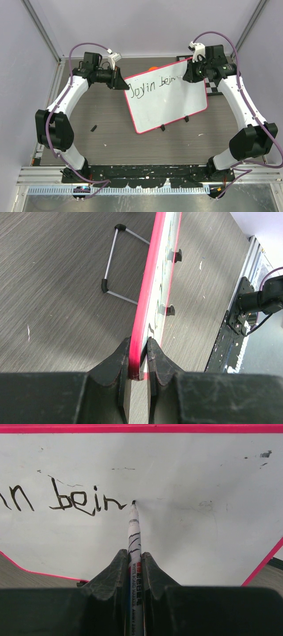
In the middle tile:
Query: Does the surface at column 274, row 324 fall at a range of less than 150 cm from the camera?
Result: yes
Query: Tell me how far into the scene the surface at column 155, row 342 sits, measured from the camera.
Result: It's roughly 13.3 cm from the lens.
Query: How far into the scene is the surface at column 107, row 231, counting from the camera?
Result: The camera is 38.4 cm from the surface at column 107, row 231.
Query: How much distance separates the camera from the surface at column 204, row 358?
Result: It's about 49.1 cm away.
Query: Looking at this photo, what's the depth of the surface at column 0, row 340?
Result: Around 26.8 cm.
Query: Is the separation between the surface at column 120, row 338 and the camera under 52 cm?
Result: yes
